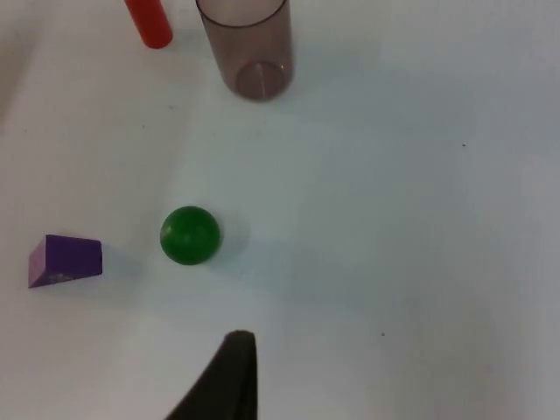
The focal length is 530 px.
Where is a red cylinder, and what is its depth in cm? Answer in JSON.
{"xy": [149, 15], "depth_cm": 47.1}
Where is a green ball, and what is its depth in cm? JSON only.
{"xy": [189, 234], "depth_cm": 38.4}
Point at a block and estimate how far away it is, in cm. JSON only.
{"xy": [63, 258], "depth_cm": 39.8}
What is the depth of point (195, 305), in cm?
40.1
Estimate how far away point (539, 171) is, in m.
0.421
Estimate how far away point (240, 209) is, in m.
0.430
